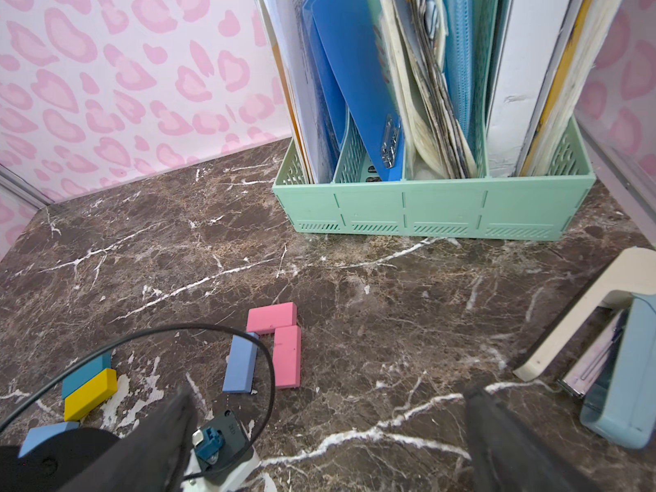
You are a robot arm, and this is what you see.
How much left-right adjustment before the fingers are lined up with the yellow wooden brick?
Answer: left 29.6 centimeters
How far left or right of the fingertips is the pink block at <267, 318>?
Answer: left 7.8 centimeters
How much farther forward along the gripper's axis is the pink block at <267, 318> than the fingertips?
Answer: 20.5 centimeters
